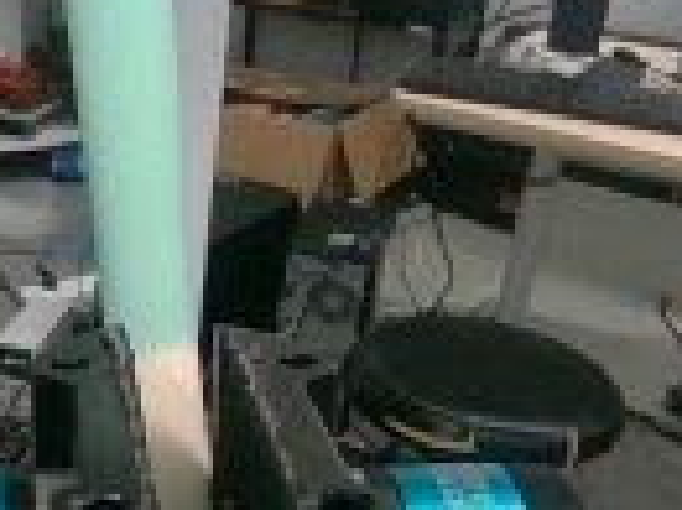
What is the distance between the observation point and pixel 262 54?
348.8 cm

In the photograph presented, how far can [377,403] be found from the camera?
4.373 ft

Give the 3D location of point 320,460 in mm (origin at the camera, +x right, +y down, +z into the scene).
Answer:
(-1, 14, 79)

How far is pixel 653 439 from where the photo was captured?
2231mm

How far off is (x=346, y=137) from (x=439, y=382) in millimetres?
1546

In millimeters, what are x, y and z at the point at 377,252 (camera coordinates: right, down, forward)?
(54, -2, 1993)

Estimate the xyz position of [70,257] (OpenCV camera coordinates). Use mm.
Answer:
(-631, 1, 2628)

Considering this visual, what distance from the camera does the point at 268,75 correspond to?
10.743ft

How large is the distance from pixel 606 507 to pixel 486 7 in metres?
1.21

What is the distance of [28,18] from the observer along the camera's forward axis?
3391mm

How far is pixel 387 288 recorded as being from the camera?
269.1cm

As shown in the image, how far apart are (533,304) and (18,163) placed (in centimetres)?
152.5

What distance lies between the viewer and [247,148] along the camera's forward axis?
9.275 feet

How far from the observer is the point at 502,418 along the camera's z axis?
128.0 centimetres

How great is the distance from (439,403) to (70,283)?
4.303 ft

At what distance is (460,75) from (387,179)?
127.8 centimetres

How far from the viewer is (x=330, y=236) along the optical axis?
200.5cm
